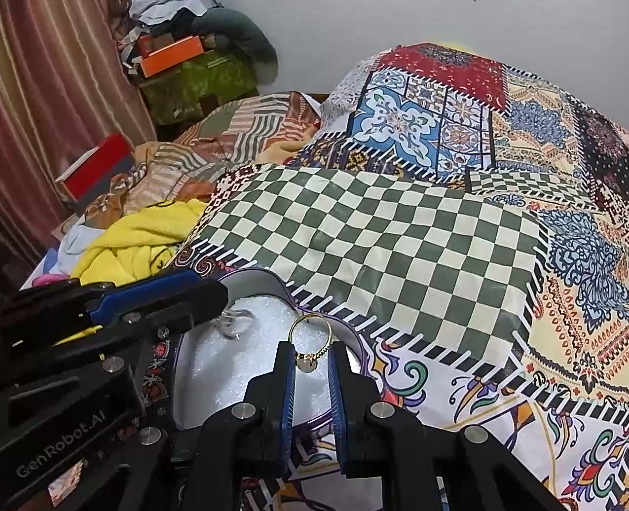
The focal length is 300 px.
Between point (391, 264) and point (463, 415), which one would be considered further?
point (391, 264)

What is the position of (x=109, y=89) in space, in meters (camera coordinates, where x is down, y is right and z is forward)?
(-0.890, -1.042, 1.140)

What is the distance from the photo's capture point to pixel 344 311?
0.183m

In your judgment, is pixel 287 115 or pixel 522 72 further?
pixel 287 115

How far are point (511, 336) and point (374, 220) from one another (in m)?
0.121

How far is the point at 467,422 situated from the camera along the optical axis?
123mm

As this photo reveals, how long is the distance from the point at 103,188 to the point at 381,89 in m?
0.915

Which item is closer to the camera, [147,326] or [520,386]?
[147,326]

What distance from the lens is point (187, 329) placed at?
11.1cm

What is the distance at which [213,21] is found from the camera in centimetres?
101.0

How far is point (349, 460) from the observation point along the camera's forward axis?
0.059 m

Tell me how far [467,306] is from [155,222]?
350 millimetres

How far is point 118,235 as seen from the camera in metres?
0.326

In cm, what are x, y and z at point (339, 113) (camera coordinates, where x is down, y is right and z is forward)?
(-22.5, 4.0, 44.4)

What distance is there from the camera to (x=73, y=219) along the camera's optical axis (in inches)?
35.47

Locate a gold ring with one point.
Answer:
(311, 346)

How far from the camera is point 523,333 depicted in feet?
0.423

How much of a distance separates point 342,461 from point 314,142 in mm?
442
